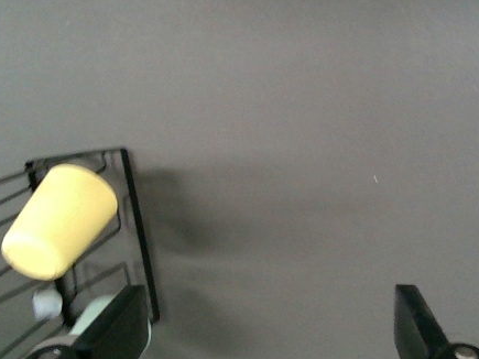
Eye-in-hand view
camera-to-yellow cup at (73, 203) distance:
40 cm
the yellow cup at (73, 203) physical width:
7 cm
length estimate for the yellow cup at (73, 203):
11 cm
